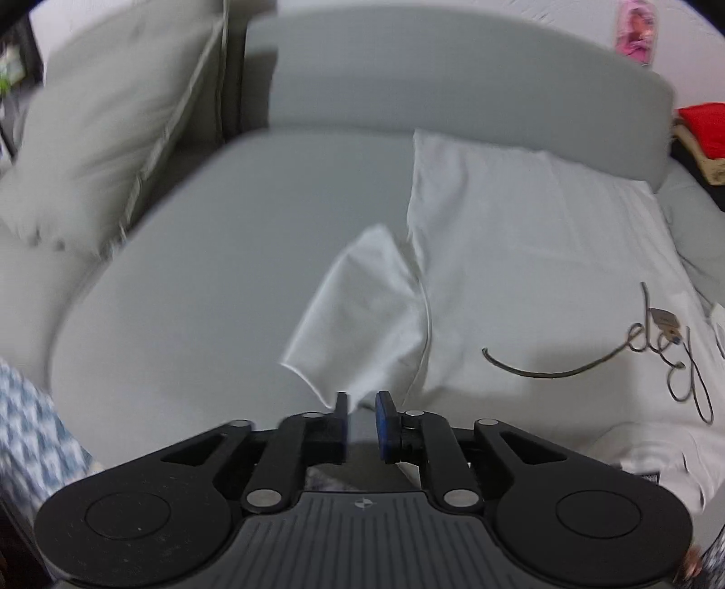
Between the spot at (x=173, y=385) and the spot at (x=92, y=245), which is further from where the shot was taken?
Answer:
the spot at (x=92, y=245)
Ranking the spot at (x=189, y=209) and the spot at (x=327, y=497) by distance from the camera, which comes out farther?
Answer:
the spot at (x=189, y=209)
Do you think the spot at (x=530, y=83) or the spot at (x=223, y=352) is closer to the camera?
Answer:
the spot at (x=223, y=352)
So is the spot at (x=161, y=386) further from the camera than 40 cm, would you say?
Answer:
no
